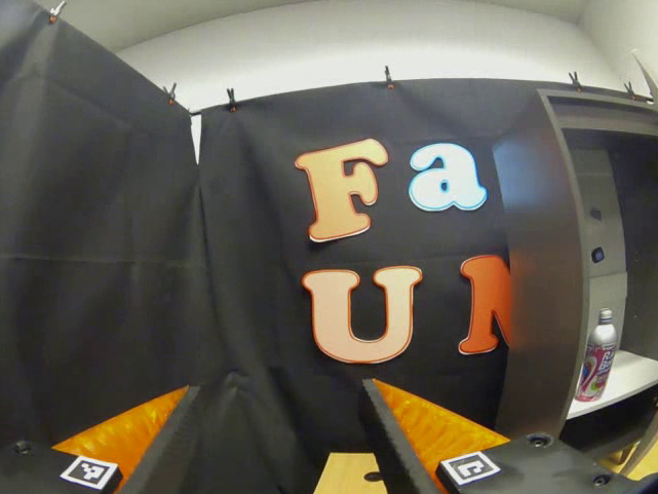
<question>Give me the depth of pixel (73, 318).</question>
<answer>45.4 cm</answer>
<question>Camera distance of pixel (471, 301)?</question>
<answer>86.3 cm</answer>
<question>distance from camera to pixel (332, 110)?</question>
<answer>104.1 cm</answer>
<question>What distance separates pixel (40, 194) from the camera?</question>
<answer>40.3 cm</answer>
